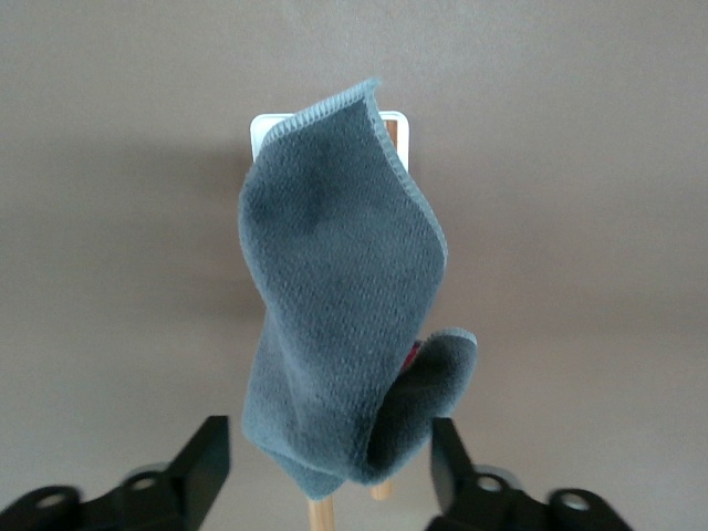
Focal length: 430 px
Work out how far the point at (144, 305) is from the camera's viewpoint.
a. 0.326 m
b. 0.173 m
a.
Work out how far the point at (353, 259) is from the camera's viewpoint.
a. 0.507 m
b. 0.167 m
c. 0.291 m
b.
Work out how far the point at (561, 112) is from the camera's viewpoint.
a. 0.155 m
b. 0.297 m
b.
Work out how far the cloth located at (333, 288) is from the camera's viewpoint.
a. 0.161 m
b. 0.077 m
a.
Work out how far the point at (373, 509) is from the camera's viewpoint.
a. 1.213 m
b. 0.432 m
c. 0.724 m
b.
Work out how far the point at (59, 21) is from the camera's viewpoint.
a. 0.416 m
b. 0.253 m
b.
